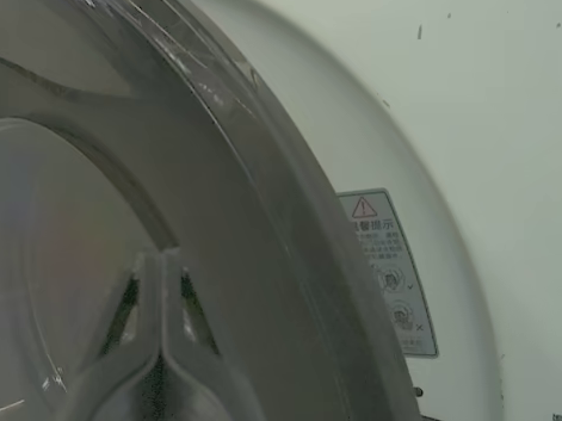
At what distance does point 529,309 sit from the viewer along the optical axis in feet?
0.791

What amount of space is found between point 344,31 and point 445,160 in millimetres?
64

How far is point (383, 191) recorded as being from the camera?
10.36 inches

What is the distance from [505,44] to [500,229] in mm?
67

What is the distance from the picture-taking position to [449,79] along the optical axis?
23.5 cm

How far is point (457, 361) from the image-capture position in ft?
0.878

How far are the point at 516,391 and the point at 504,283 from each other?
0.139 feet

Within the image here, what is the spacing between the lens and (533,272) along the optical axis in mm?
239

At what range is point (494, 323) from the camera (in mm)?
248

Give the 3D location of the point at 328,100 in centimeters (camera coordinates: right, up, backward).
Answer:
(1.9, 4.7, -26.2)

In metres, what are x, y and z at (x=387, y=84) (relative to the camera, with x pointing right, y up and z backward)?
(0.040, 0.050, -0.244)

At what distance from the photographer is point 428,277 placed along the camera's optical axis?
264mm

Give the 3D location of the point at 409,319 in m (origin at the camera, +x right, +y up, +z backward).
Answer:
(0.052, -0.046, -0.274)

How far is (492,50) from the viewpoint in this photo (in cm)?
22.7

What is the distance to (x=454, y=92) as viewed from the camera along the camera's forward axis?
0.774 ft

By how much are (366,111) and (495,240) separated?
0.068 meters
